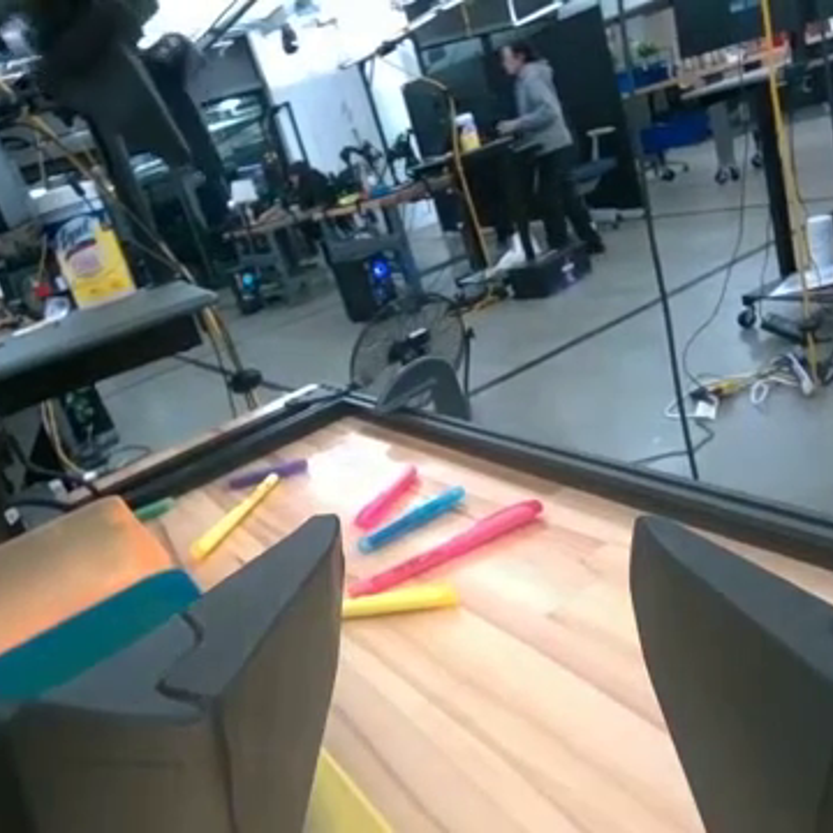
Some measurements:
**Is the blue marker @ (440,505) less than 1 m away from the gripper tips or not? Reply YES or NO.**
YES.

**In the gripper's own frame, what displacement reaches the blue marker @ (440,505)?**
Right by 0.003 m, then down by 0.195 m, then forward by 0.395 m.

